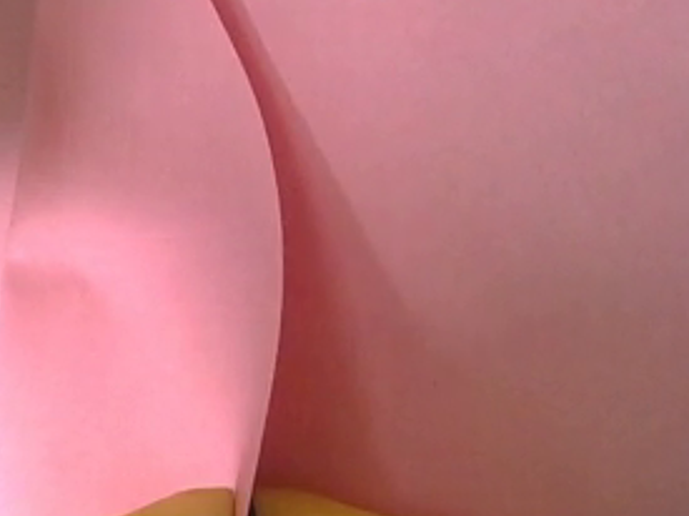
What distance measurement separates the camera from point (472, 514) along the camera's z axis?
0.086m

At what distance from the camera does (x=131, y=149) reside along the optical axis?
0.092 meters

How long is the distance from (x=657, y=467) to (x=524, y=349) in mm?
13

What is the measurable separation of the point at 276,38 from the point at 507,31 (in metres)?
0.020

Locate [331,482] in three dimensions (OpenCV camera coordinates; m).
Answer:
(-0.001, 0.020, 0.091)

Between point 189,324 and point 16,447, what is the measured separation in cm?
3.1

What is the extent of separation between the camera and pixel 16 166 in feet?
0.331

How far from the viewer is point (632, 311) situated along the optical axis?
0.076 meters

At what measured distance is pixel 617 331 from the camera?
0.076 meters

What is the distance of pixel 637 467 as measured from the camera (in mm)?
78

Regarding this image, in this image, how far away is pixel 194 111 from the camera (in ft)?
0.290

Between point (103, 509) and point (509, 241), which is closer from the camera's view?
point (509, 241)

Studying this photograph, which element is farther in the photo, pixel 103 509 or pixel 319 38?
pixel 103 509

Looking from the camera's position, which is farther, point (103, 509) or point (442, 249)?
point (103, 509)

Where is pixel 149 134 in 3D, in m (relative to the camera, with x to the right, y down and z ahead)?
(-0.019, -0.012, 0.091)

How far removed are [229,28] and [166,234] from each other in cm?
2.1

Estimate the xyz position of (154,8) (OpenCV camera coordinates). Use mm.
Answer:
(-18, -23, 89)

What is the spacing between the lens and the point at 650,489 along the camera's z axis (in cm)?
7.8

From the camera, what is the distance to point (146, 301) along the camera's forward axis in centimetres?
9.6

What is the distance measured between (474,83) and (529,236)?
1.3 cm

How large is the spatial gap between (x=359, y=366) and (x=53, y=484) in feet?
0.139
